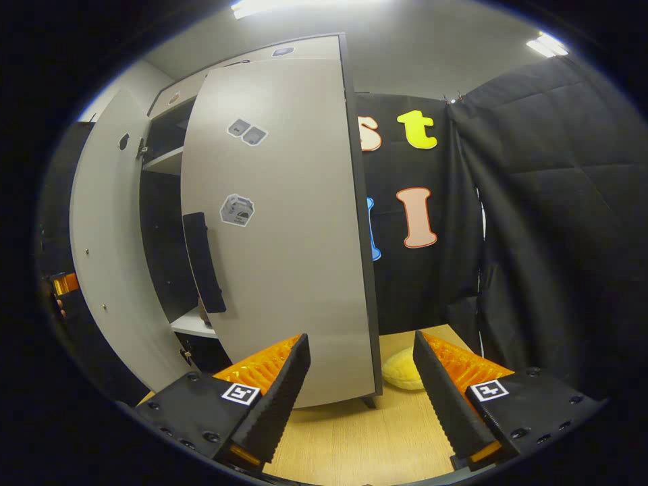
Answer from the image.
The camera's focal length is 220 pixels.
Where along the depth axis is point [316, 92], counting from the camera?
(a) 12.9 cm (b) 6.4 cm (c) 25.9 cm (d) 3.2 cm
c

Point [420, 325] or point [314, 290], which one's closer?
(a) point [420, 325] (b) point [314, 290]
b

Work out how far point [287, 102] is from the camera's viewpoint.
(a) 25.7 cm (b) 42.7 cm (c) 117.9 cm (d) 71.0 cm
a

Please verify whether the lens is less than 140 cm from point [480, 211].
(a) No (b) Yes
b

How far away does point [454, 375] sit from the point where this was shot?
(a) 7.2 cm (b) 2.7 cm (c) 4.4 cm
a

